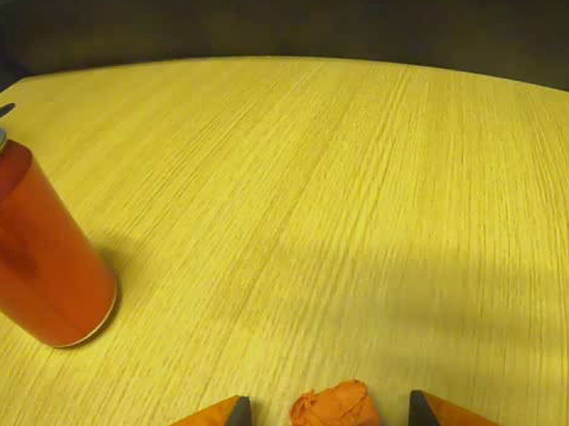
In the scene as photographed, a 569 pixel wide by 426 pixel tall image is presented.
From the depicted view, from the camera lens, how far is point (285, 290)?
18.3 cm

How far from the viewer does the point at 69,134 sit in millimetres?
336

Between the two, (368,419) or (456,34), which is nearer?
(368,419)

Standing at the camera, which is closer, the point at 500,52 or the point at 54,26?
the point at 500,52

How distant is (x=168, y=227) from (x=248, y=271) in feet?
0.21

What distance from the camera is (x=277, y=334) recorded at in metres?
0.17

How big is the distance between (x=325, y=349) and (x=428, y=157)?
0.526 feet

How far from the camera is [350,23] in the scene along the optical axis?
1.123 feet

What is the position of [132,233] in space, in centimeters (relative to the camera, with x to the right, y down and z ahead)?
(-9.2, 1.3, 22.4)

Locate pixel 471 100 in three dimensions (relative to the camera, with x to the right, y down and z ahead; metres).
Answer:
(0.159, -0.115, 0.303)

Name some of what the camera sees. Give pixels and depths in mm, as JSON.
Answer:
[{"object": "desktop", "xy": [403, 193], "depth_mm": 223}]

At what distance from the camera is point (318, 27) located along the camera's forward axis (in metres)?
0.36

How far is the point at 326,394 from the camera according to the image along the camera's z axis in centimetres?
12.8

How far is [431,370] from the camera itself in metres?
0.14

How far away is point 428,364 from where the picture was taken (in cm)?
14.5

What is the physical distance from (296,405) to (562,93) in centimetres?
40.0

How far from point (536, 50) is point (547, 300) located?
11.35 inches

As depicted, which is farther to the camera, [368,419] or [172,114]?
[172,114]
